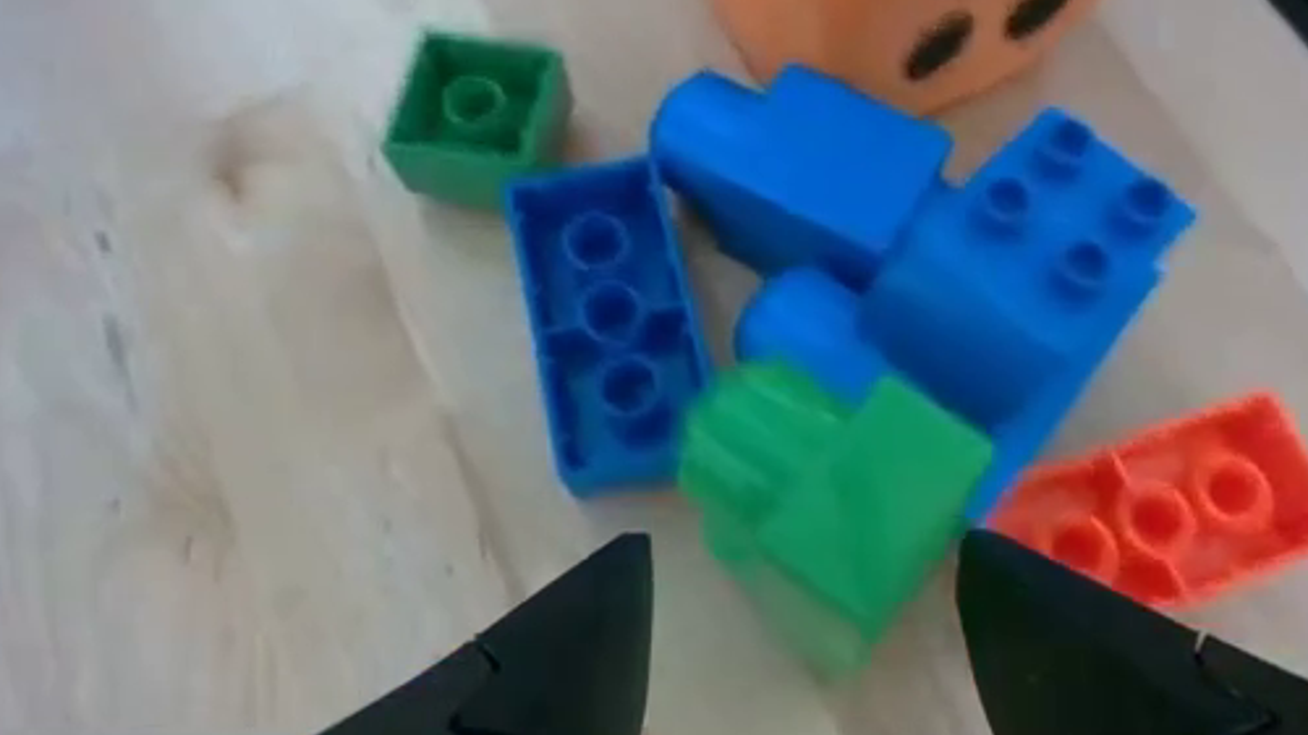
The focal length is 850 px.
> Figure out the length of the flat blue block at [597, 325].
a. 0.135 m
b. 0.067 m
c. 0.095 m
b.
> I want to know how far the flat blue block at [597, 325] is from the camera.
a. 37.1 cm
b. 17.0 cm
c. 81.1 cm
b.
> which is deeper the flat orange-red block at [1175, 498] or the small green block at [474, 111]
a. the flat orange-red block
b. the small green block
b.
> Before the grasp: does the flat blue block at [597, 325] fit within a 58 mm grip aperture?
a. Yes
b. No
a.
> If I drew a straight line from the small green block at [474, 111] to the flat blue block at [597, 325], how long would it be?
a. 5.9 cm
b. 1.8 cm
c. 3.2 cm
a.
